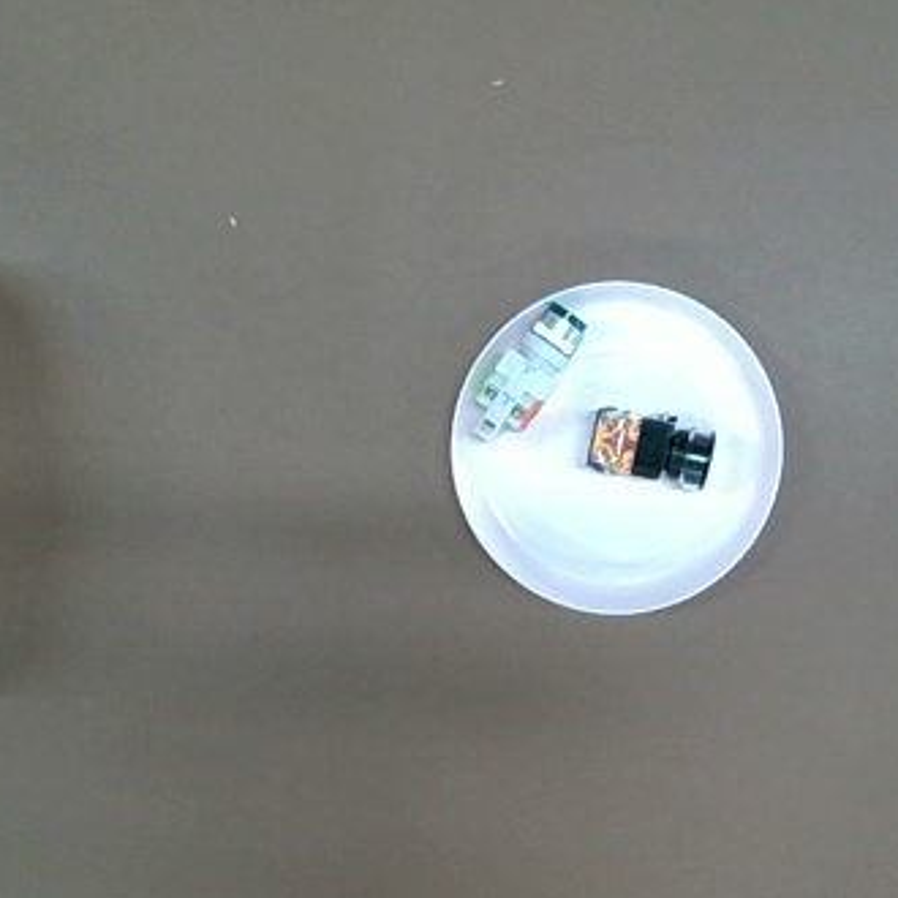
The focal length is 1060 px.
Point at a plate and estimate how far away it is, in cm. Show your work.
Location: (605, 545)
Endpoints: (617, 281), (617, 613)
Span in pixels = 613 - 281 = 332 px
Real span ~ 18.6 cm
Distance from the camera = focal length * real span / span in pixels = 1060 * 18.6 / 332 = 59.4 cm
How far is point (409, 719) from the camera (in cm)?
63.1
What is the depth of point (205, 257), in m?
0.596
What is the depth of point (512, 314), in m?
0.595
